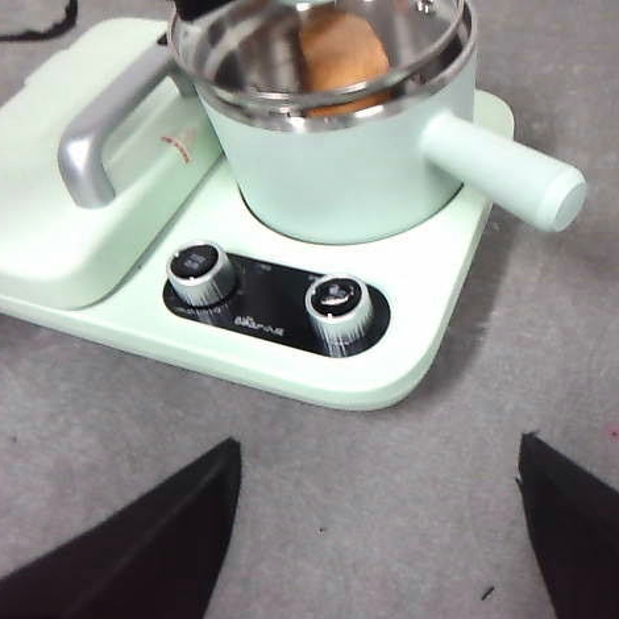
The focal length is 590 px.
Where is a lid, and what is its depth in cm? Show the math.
Position in the image: (296, 38)
Opposite edges: (175, 55), (436, 55)
Size in pixels = 436 - 175 = 261 px
Real size ≈ 14.0 cm
Depth = focal length × real size / size in pixels = 590 × 14.0 / 261 = 31.6 cm
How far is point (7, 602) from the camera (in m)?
0.069
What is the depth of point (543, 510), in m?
0.105
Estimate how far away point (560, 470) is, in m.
0.103
